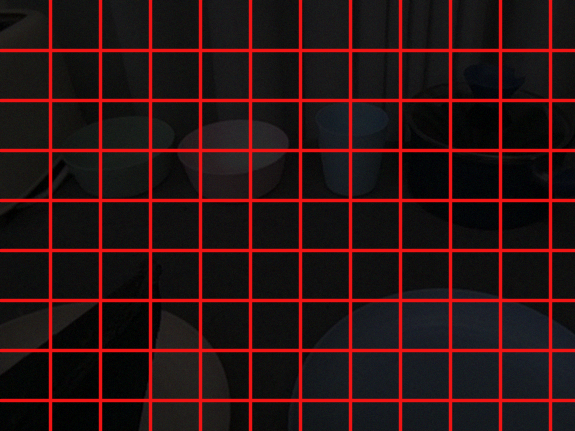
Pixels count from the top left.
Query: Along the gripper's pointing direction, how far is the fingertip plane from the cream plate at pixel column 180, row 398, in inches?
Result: 7 inches
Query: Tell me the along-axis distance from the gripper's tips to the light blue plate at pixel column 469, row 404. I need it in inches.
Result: 7 inches
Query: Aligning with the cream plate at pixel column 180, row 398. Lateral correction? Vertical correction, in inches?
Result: Left by 5 inches, down by 10 inches
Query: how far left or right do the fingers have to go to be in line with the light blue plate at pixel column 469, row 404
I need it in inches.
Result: Right by 3 inches
